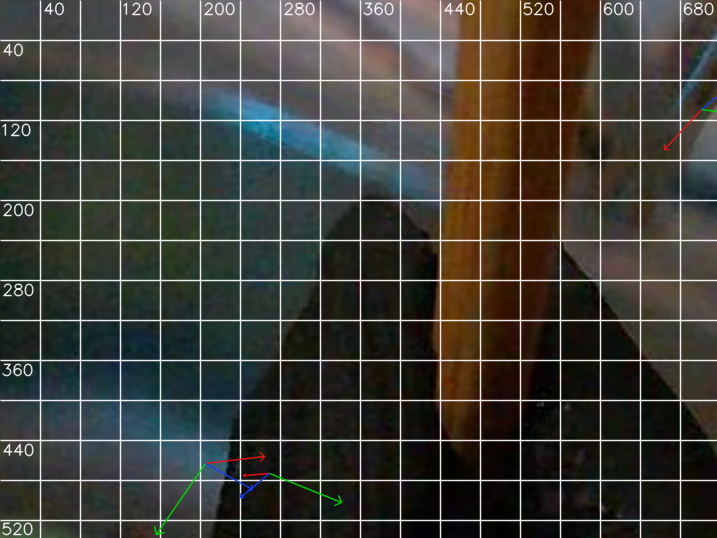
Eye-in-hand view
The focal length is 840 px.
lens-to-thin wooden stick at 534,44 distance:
5cm
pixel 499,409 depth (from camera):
6cm
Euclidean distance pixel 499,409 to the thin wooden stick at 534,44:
3cm
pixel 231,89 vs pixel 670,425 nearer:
pixel 670,425
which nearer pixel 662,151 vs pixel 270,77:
pixel 662,151
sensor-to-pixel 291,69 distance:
34cm
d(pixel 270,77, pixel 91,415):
15cm
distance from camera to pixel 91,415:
34cm
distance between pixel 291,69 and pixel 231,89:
4cm
